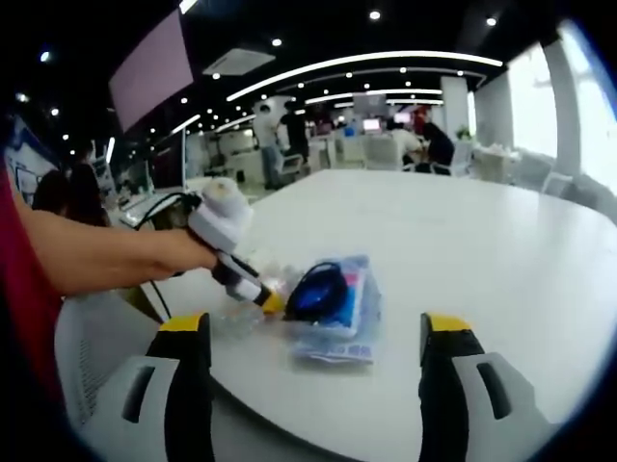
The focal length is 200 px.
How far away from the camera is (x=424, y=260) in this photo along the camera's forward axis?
0.370 m

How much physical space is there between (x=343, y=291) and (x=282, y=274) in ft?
0.507

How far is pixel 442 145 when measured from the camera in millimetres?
1917

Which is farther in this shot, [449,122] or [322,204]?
[449,122]

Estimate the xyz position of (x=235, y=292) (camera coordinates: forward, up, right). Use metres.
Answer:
(0.229, -0.079, -0.094)

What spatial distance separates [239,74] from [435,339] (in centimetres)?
425.4

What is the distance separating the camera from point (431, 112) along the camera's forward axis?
403.8cm

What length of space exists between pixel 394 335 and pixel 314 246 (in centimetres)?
28.3

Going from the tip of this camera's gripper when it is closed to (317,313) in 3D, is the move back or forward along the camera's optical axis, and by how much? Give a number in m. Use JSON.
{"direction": "forward", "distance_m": 0.122}

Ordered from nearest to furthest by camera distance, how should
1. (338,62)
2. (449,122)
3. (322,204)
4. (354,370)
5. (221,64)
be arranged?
(354,370)
(322,204)
(221,64)
(338,62)
(449,122)

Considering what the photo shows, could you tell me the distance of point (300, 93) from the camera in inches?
194.14

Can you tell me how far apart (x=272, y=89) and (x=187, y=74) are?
5.421 m

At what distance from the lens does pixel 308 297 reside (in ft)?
1.000

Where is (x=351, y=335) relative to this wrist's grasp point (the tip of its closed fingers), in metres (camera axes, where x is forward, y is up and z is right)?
(0.105, -0.083, 0.038)

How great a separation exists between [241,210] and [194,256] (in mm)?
77

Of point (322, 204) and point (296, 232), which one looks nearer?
point (296, 232)

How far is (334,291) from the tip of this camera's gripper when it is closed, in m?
0.155

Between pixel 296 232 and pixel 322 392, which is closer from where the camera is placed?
pixel 322 392

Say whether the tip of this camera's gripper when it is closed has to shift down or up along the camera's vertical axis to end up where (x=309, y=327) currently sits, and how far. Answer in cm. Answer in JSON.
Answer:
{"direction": "down", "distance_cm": 7.4}

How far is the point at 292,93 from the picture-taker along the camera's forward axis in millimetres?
4926

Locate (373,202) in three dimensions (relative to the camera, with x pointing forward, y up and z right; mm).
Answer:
(686, 87, 211)

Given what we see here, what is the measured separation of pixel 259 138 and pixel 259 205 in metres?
3.211

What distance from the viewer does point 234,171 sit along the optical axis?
4784mm

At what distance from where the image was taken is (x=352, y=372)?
0.200m

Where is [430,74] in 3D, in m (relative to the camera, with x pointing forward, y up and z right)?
(3.454, 3.900, 3.000)

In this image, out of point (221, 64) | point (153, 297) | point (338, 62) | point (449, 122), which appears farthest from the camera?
point (449, 122)

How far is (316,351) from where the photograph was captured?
21.8 cm
